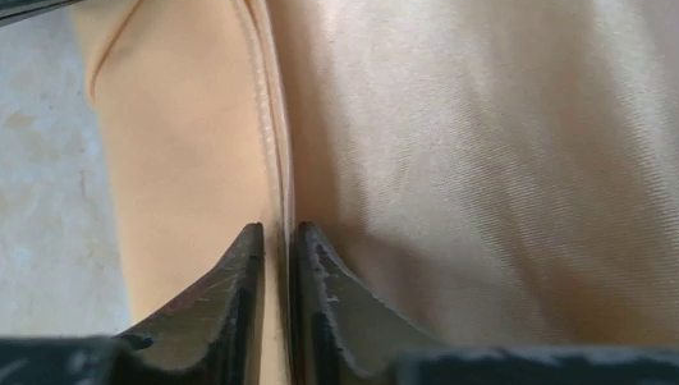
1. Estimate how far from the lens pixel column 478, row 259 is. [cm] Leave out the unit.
13.1
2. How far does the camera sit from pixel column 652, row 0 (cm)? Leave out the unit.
11.2
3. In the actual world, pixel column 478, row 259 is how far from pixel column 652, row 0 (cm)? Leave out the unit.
6.4
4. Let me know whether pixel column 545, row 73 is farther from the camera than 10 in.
no
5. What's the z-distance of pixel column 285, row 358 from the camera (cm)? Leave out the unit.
14.4
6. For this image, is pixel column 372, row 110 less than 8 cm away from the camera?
no
